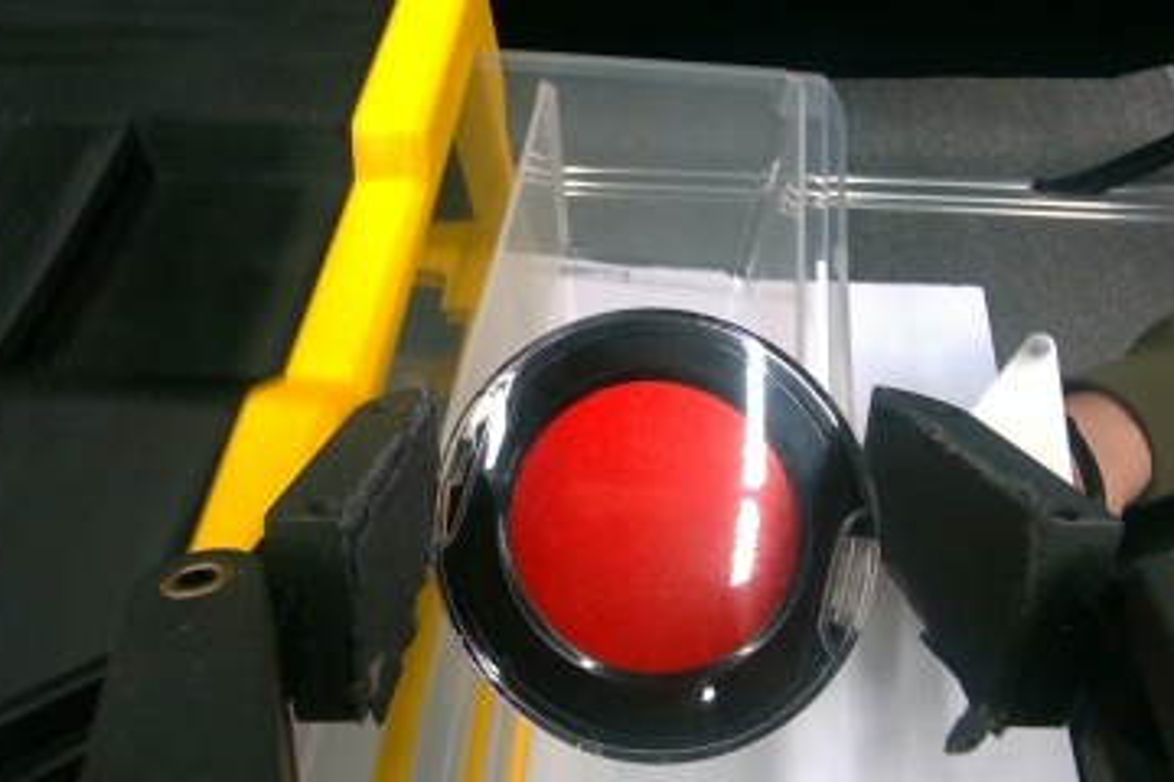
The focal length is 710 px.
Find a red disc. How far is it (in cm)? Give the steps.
Location: (653, 529)
Endpoints: (653, 382), (653, 672)
Apparent size = 672 - 382 = 290 px
True size ~ 3.4 cm
Distance from the camera = focal length * true size / apparent size = 710 * 3.4 / 290 = 8.3 cm
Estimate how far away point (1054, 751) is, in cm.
35.7
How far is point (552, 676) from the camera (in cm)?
8.2
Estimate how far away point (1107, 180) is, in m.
1.298
